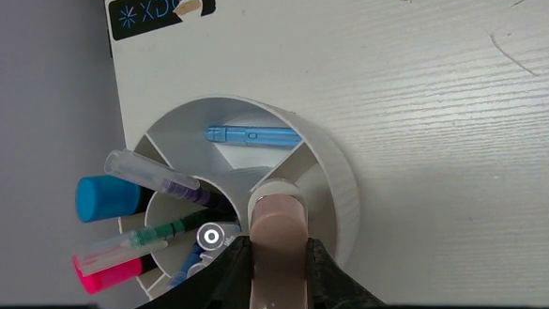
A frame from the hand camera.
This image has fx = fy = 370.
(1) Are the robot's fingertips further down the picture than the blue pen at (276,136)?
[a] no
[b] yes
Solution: b
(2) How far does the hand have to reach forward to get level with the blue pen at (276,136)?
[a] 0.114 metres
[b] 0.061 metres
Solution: a
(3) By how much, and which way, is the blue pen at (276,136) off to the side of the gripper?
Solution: left: 0.007 metres
